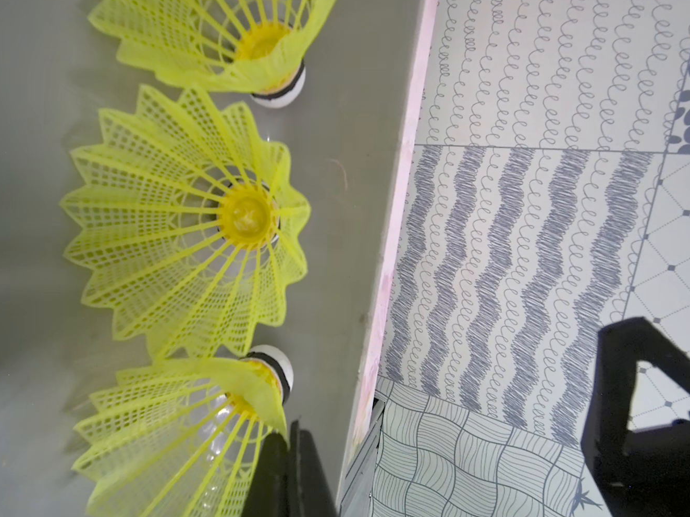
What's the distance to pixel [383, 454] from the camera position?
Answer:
Around 616 mm.
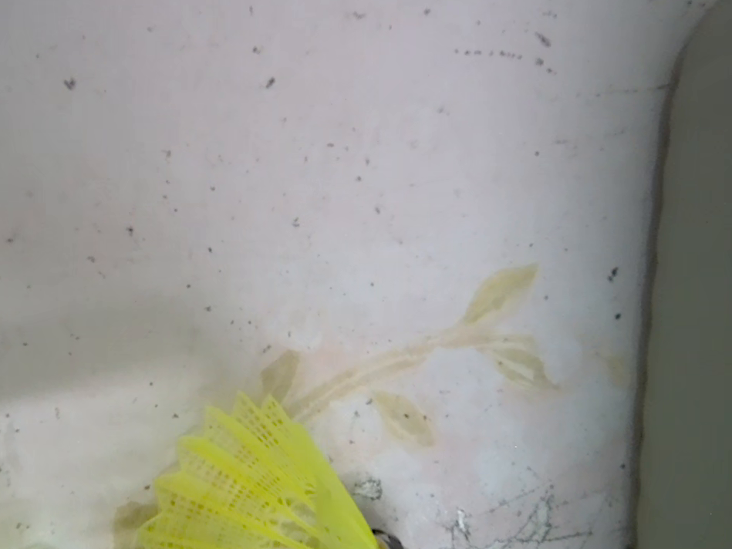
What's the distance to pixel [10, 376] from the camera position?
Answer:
Around 114 mm.
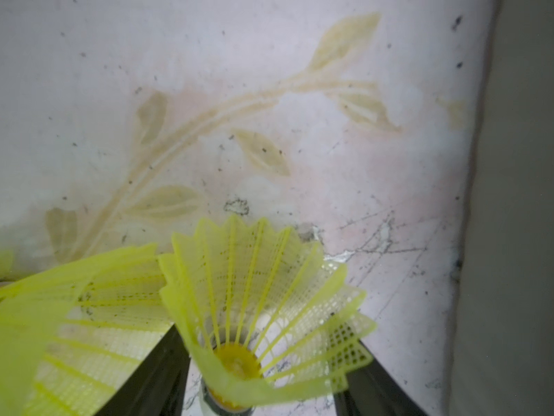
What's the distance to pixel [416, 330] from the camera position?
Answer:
Around 126 mm.
